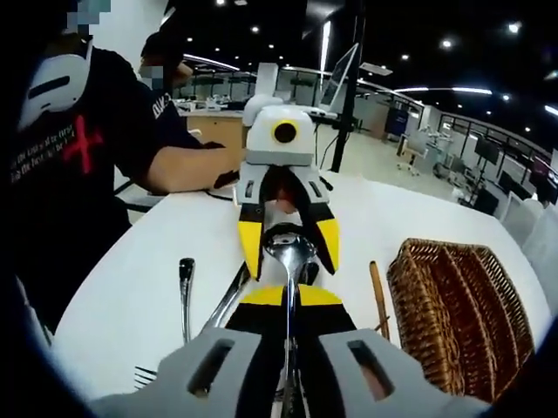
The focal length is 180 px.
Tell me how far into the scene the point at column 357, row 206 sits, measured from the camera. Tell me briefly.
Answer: Maybe 35.1 cm.
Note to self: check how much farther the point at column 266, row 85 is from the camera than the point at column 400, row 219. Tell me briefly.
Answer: That's about 452.3 cm.
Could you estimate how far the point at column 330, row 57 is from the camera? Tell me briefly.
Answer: It's 391.4 cm away.
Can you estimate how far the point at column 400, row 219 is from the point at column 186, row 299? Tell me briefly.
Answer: roughly 38.8 cm
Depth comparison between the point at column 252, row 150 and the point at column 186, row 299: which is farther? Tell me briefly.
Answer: Probably the point at column 252, row 150.
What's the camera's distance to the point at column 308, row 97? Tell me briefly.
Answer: Its depth is about 506.8 cm.
